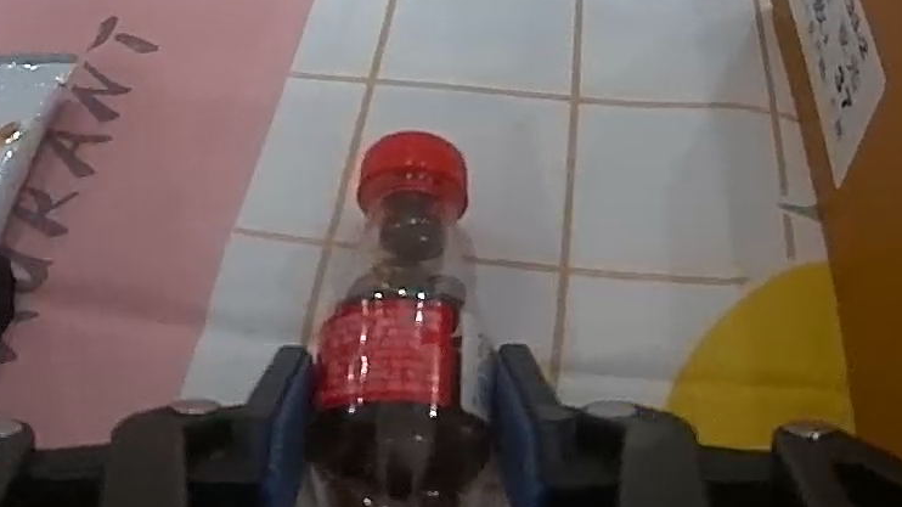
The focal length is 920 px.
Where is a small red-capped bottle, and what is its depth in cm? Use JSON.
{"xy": [395, 445], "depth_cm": 11.7}
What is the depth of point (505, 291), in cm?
17.5
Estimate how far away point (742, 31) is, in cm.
21.9
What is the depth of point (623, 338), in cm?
16.7
